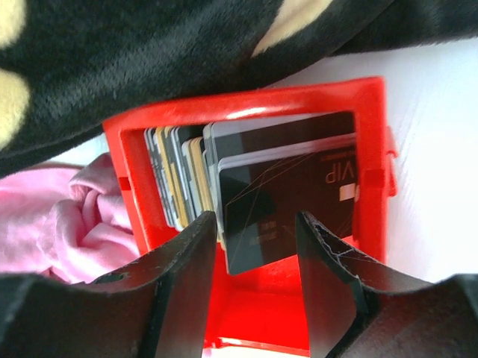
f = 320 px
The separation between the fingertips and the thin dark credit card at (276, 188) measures 2.0 cm.
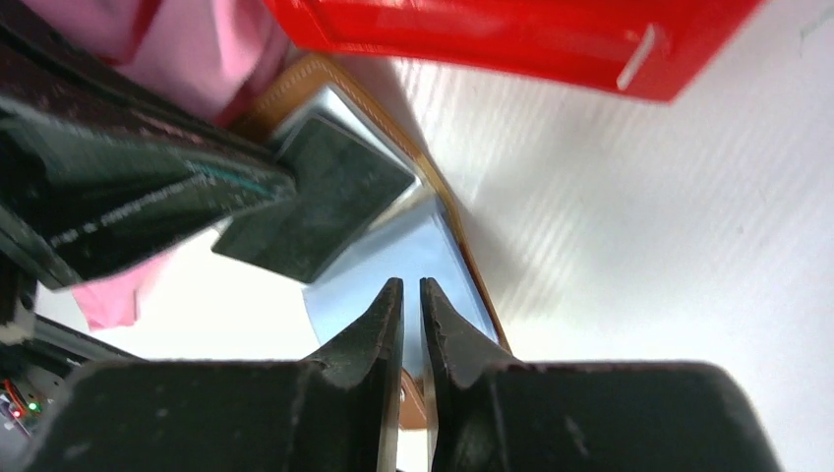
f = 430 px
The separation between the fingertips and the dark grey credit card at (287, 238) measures 7.3 cm.
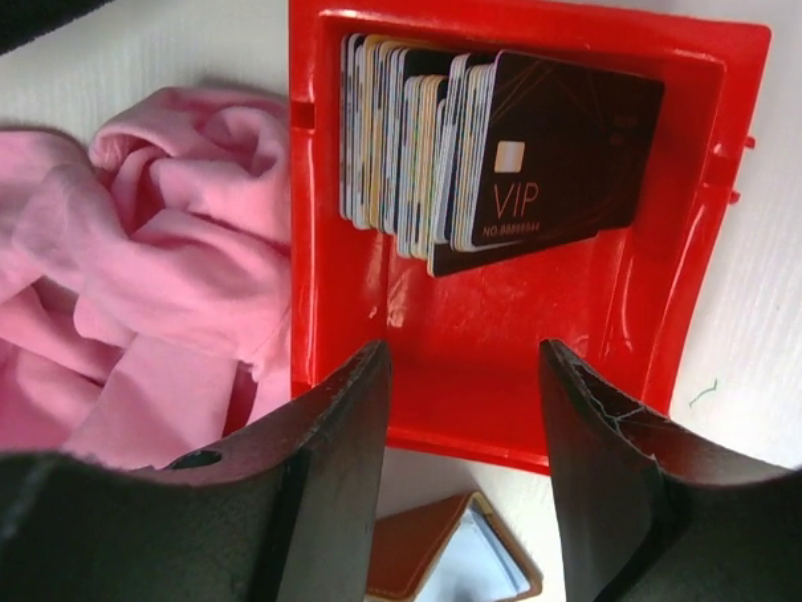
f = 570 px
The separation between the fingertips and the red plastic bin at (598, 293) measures 11.1 cm.
